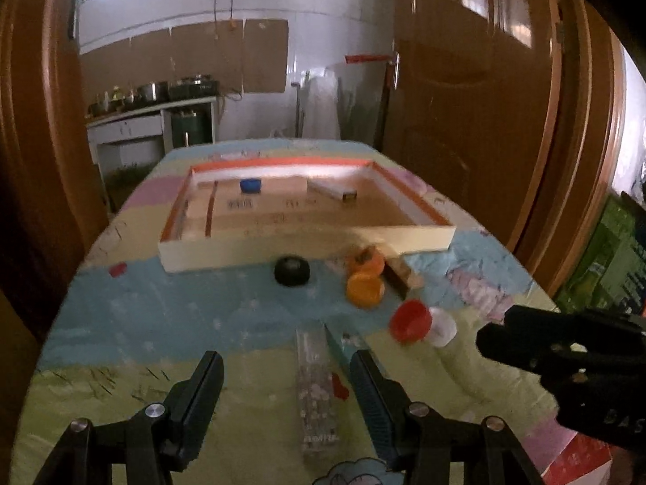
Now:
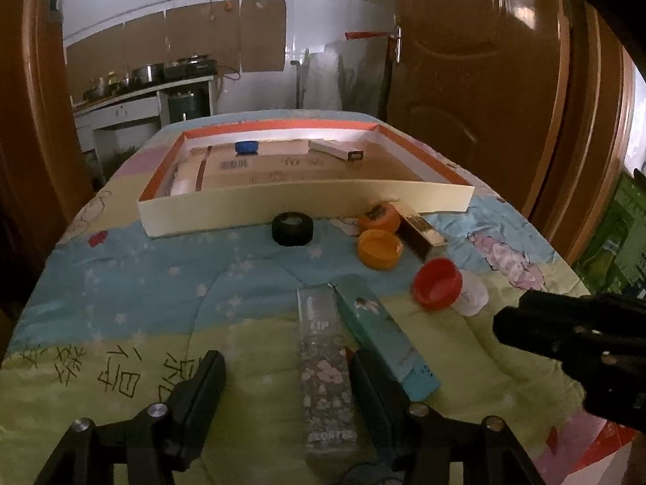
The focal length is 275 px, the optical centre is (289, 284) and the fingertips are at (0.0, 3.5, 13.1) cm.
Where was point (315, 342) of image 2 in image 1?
[309, 369]
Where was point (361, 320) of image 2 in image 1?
[346, 352]
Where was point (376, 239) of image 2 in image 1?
[362, 282]
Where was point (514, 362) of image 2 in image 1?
[477, 386]
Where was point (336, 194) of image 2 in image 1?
[330, 240]
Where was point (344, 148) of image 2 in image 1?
[339, 189]
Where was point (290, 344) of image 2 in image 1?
[290, 369]
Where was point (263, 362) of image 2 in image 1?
[269, 384]
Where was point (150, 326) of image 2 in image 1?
[176, 353]
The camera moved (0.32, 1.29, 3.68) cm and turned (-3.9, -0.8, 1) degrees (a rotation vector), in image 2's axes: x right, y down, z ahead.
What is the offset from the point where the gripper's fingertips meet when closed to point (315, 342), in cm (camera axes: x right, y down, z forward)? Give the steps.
In image 1: (309, 369)
Lens distortion: small
Corrected for the turn = (309, 369) rotated by (3.9, 0.8, -1) degrees = (314, 349)
Parallax in y = 349 − 342 = 7 px, too small to triangulate
Depth ≈ 11.5 cm
Right of the camera = (x − centre x) × depth / focal length = (315 − 289) × 11.5 / 275 = 1.1 cm
Down from the camera = (y − centre y) × depth / focal length = (342 − 284) × 11.5 / 275 = 2.4 cm
From the fingertips = (right, down, depth) − fingertips = (1.1, 2.4, 11.5) − (0.0, 3.5, 13.1) = (1.1, -1.1, -1.6) cm
Between the fingers? maybe
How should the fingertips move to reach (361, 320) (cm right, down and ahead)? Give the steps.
In image 1: (346, 352)
Lens distortion: too large to triangulate
Depth ≈ 13.1 cm
Right of the camera ≈ 3.6 cm
Down from the camera ≈ 1.8 cm
From the fingertips = (right, down, depth) − fingertips = (3.6, 1.8, 13.1) − (0.0, 3.5, 13.1) = (3.6, -1.7, 0.0) cm
Between the fingers? maybe
